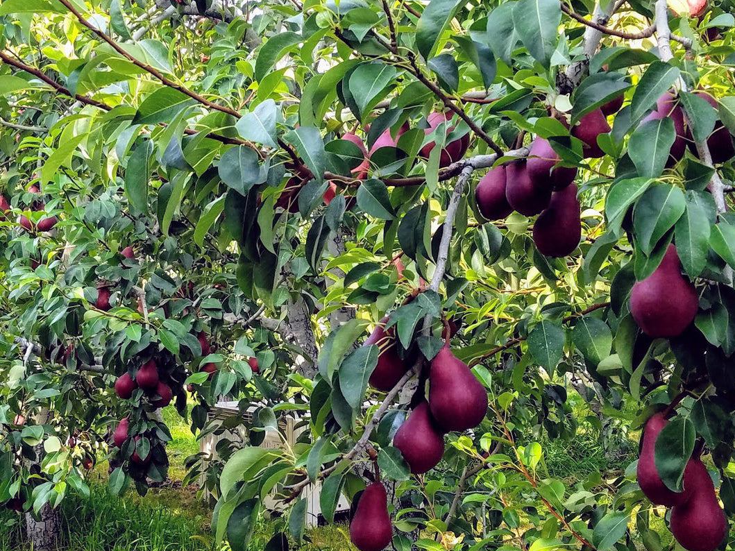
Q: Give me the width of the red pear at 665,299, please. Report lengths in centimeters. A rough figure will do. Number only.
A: 6
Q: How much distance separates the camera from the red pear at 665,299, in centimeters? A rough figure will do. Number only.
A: 98
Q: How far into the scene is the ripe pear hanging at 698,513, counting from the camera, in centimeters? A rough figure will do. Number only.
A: 111
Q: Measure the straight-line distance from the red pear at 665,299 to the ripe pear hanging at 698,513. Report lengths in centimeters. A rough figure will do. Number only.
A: 27
